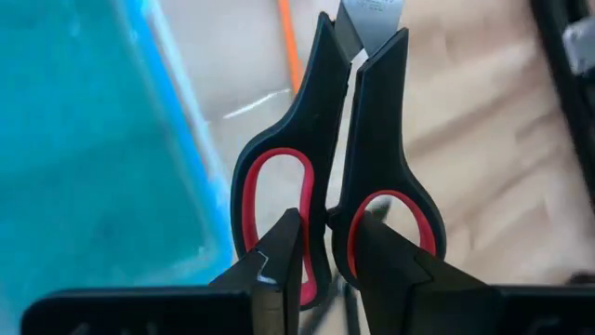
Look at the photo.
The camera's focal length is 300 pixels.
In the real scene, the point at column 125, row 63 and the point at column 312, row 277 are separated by 7.2 inches, point to point.
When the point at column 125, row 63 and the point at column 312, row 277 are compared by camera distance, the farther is the point at column 125, row 63.
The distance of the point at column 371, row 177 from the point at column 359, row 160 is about 0.3 inches.
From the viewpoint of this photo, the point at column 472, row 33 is 12.9 inches away.
